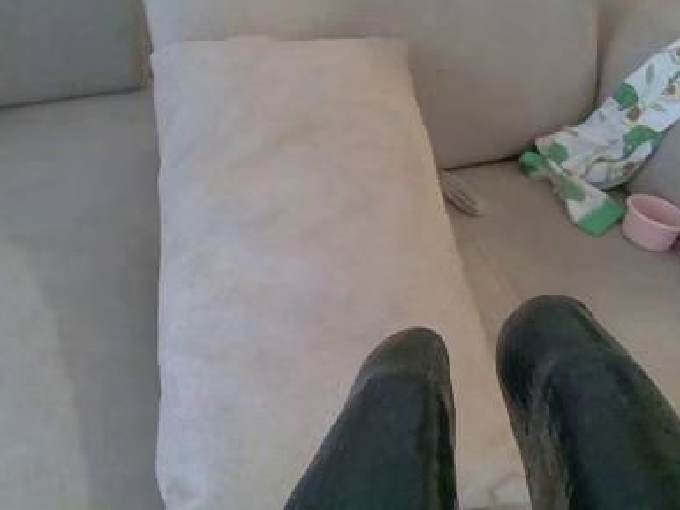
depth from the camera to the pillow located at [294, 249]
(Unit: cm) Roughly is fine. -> 60 cm
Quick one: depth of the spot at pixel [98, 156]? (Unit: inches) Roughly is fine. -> 40 in
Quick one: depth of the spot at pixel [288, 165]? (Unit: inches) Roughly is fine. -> 26 in
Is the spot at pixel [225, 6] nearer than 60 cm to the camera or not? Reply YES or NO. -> NO
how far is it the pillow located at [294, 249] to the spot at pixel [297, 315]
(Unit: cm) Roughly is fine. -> 6 cm
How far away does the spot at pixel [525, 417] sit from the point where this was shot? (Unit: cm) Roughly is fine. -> 8 cm
